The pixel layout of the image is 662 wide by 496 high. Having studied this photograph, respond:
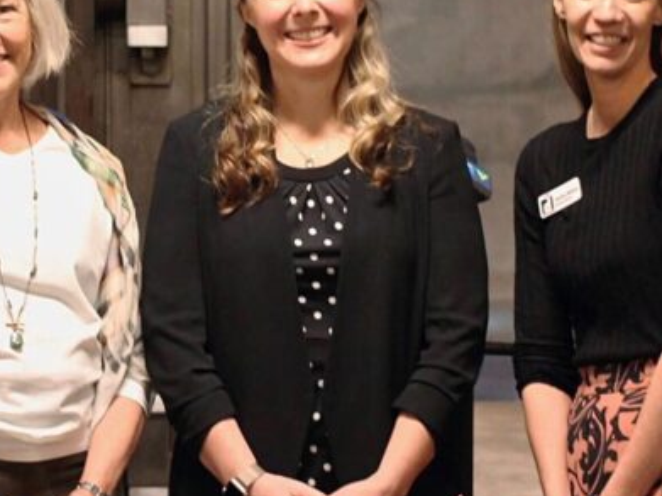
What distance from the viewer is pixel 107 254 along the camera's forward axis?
6.72 feet

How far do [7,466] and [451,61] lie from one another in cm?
587

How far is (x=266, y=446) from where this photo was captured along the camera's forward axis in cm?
197

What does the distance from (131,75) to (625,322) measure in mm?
1372

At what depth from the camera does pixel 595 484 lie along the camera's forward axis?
2.00 m

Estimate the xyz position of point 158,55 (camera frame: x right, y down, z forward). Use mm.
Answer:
(-317, -354, 3104)

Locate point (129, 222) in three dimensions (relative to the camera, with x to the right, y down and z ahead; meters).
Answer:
(-0.25, -0.03, 2.08)

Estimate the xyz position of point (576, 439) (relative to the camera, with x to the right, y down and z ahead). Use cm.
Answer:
(29, 22, 203)

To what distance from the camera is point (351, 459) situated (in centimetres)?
197

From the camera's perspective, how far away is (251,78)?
6.83ft

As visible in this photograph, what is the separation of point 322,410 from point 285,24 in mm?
452

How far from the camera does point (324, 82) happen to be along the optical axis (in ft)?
6.72

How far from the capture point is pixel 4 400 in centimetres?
193

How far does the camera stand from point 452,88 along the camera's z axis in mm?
7639

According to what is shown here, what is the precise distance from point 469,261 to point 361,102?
0.23m

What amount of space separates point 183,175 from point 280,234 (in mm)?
145

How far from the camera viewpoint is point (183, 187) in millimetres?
2028

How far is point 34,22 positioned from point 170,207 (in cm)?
28
